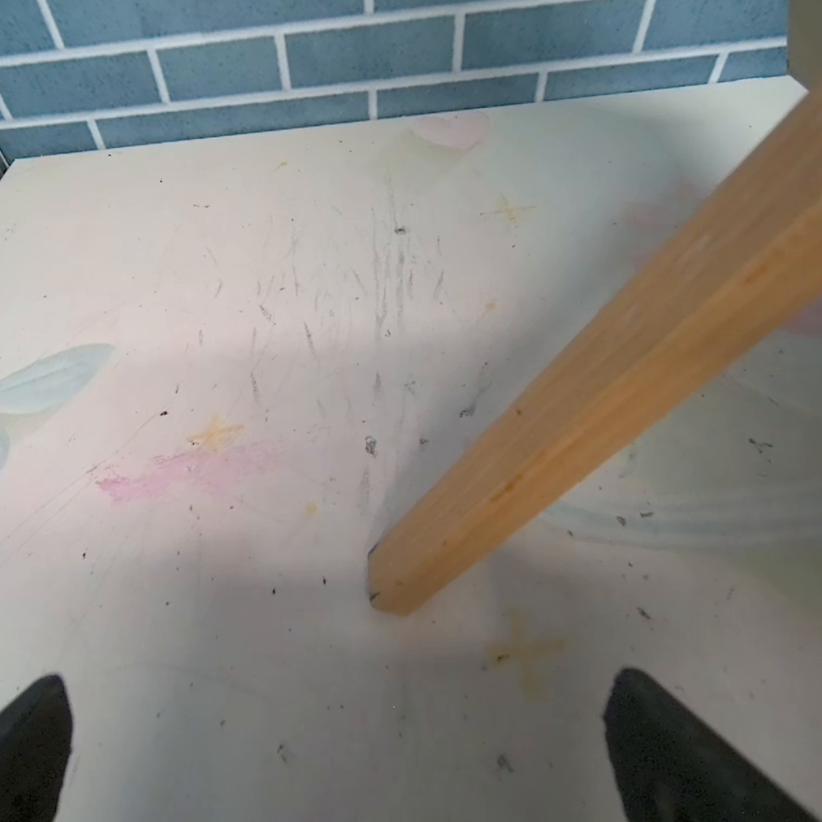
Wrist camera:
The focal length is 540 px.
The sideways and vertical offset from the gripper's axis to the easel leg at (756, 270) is 6.0 centimeters right and 6.4 centimeters up.
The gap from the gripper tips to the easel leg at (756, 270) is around 8.9 centimeters.
